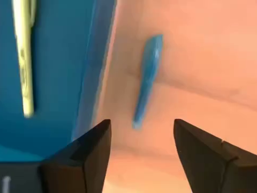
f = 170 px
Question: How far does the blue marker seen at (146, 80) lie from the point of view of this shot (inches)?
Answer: About 6.3 in.

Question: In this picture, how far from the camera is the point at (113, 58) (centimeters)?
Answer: It's 15.8 cm away.

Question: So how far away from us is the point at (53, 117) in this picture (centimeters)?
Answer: That's 18.1 cm.

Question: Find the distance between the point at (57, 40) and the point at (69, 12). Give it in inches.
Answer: approx 1.1 in

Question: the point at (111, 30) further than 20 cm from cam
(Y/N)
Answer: N

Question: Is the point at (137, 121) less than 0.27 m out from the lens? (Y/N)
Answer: Y

